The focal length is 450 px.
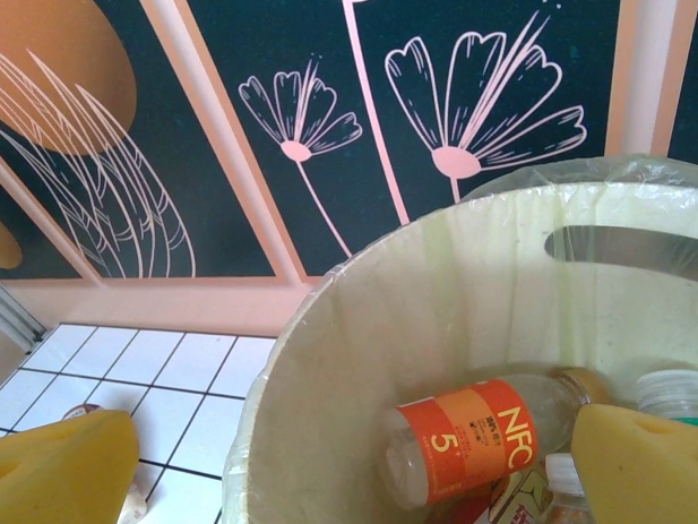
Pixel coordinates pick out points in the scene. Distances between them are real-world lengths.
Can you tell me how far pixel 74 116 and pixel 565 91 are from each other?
0.474 metres

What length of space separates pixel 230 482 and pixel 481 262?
18.6 centimetres

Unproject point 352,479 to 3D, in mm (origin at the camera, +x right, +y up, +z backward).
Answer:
(2, -124, -251)

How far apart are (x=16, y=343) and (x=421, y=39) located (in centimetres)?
89.5

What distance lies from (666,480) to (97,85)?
0.514m

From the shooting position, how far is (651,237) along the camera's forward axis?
0.240m

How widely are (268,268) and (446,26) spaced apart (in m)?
0.339

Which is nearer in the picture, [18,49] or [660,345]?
[660,345]

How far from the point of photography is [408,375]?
292mm

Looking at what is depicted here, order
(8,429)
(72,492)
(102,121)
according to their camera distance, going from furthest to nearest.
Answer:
(8,429)
(102,121)
(72,492)

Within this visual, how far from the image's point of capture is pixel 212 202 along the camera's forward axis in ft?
1.646

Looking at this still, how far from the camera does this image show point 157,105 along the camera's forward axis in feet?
1.420

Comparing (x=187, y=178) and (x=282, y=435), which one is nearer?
(x=282, y=435)

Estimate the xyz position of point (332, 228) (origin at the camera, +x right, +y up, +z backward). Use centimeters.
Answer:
(-1.8, 3.6, -48.3)

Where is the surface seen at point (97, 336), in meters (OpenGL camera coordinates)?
(-0.431, -0.128, -0.754)

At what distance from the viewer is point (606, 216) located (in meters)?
0.244

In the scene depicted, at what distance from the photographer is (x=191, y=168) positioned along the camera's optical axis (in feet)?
1.560

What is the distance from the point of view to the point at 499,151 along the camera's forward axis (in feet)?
1.231

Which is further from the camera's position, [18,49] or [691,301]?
[18,49]

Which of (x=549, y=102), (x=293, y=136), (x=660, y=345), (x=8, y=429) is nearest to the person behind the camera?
(x=660, y=345)

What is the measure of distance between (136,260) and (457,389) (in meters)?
0.503

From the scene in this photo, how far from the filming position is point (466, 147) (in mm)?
381

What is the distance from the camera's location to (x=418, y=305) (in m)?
0.275
